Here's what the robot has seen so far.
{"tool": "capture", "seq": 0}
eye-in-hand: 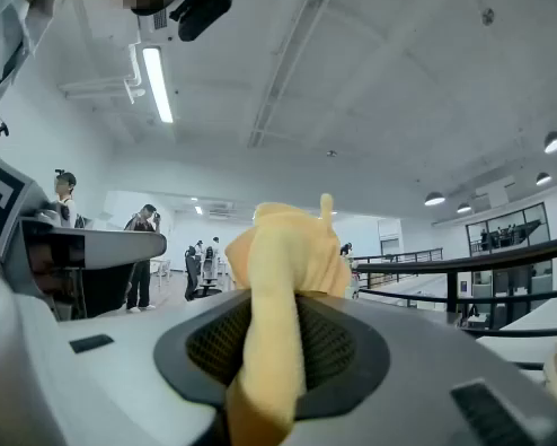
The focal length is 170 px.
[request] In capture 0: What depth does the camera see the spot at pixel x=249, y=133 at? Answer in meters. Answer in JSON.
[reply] {"estimate_m": 3.08}
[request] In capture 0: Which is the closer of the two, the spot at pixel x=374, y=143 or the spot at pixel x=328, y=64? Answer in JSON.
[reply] {"estimate": "spot at pixel x=328, y=64"}
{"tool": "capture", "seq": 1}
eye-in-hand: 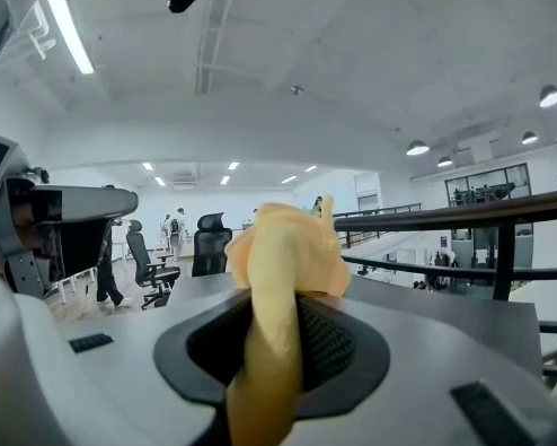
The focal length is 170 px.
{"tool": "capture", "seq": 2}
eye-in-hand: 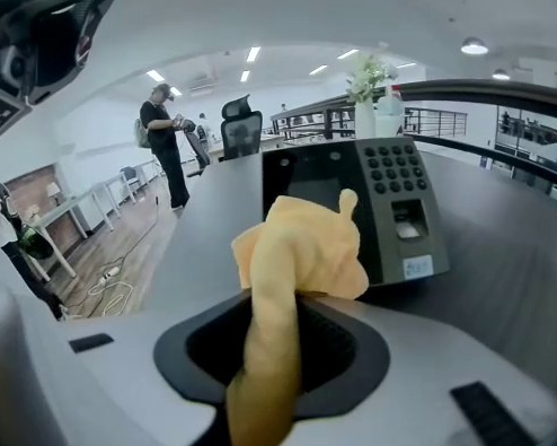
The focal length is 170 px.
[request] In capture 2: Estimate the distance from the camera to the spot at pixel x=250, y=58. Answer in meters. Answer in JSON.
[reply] {"estimate_m": 3.31}
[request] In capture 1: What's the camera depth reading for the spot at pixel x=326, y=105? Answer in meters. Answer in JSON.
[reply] {"estimate_m": 3.42}
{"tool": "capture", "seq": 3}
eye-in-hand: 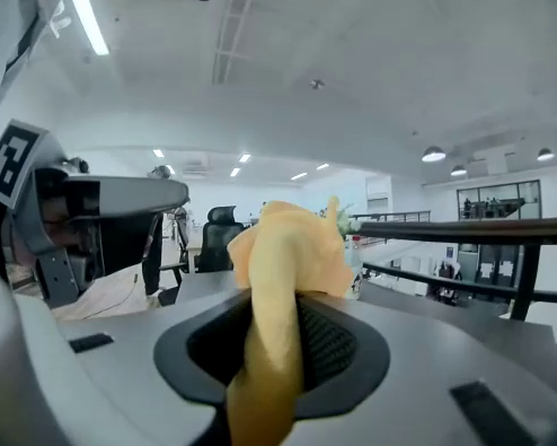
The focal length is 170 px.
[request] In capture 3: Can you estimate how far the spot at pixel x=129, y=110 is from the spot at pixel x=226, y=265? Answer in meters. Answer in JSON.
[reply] {"estimate_m": 3.03}
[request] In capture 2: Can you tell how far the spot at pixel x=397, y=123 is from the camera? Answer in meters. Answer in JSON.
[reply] {"estimate_m": 0.38}
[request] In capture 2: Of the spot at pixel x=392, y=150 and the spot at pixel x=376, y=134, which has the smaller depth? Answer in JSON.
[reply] {"estimate": "spot at pixel x=392, y=150"}
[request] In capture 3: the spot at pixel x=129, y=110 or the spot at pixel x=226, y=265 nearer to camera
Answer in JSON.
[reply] {"estimate": "spot at pixel x=226, y=265"}
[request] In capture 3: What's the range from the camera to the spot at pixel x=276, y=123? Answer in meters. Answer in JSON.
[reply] {"estimate_m": 2.86}
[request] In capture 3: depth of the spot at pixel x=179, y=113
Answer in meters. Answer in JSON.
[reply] {"estimate_m": 2.24}
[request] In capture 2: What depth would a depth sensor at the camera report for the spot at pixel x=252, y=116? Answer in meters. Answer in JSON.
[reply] {"estimate_m": 1.16}
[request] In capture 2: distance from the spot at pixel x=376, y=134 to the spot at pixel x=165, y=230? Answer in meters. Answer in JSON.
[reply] {"estimate_m": 2.51}
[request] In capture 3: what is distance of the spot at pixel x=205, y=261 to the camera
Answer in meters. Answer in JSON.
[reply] {"estimate_m": 1.49}
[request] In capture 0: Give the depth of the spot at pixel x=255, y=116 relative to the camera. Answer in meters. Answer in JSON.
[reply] {"estimate_m": 2.59}
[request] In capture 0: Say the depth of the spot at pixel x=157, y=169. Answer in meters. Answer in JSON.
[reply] {"estimate_m": 2.96}
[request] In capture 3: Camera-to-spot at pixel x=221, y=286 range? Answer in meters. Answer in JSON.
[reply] {"estimate_m": 0.74}
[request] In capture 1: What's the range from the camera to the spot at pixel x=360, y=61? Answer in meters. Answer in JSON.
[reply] {"estimate_m": 2.01}
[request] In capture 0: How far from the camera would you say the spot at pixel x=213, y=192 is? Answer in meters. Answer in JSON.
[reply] {"estimate_m": 3.27}
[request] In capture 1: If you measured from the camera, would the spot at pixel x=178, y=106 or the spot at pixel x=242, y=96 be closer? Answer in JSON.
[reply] {"estimate": "spot at pixel x=178, y=106"}
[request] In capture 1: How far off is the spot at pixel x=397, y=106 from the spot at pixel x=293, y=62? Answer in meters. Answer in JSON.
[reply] {"estimate_m": 2.83}
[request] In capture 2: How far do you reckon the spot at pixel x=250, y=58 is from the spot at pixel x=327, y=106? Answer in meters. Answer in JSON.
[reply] {"estimate_m": 4.24}
